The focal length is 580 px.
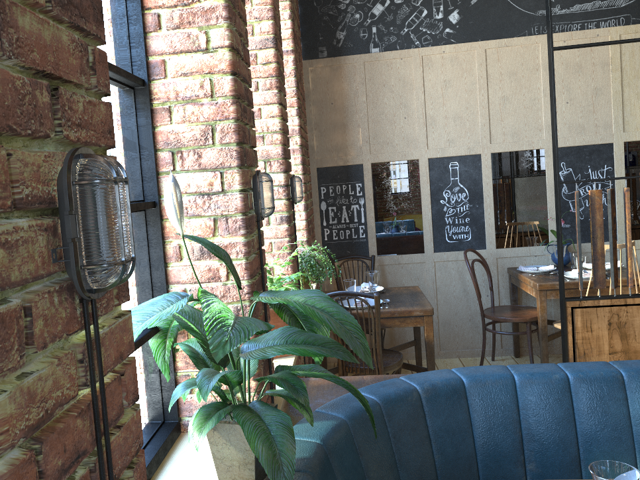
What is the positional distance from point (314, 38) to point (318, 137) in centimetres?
81

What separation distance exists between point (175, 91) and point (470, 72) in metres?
3.59

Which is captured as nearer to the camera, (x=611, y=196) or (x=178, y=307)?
(x=178, y=307)

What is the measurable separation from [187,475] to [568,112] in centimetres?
426

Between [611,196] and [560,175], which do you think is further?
[560,175]

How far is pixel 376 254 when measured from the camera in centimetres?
487

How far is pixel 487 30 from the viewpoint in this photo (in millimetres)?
4679

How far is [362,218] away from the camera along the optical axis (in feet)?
15.9

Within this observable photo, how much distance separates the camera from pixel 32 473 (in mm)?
489

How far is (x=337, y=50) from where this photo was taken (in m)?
4.74

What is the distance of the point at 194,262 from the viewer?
167cm

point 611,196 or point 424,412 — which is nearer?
point 424,412

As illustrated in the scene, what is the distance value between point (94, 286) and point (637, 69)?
504 centimetres

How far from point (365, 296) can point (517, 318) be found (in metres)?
1.60

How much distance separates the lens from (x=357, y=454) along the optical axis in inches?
68.6

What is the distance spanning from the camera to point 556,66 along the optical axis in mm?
4668

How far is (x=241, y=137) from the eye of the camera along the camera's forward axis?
1.64 m

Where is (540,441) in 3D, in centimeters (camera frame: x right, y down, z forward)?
(72, 66, 200)

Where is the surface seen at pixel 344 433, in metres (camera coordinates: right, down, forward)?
(0.07, 0.56, 1.72)

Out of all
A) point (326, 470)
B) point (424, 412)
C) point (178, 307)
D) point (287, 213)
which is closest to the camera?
point (178, 307)

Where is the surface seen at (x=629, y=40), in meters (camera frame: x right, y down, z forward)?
(1.49, -0.97, 2.94)

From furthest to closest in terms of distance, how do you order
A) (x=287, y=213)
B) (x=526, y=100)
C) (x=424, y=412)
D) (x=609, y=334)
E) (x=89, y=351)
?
(x=526, y=100), (x=609, y=334), (x=287, y=213), (x=424, y=412), (x=89, y=351)

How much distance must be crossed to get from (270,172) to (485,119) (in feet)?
8.25
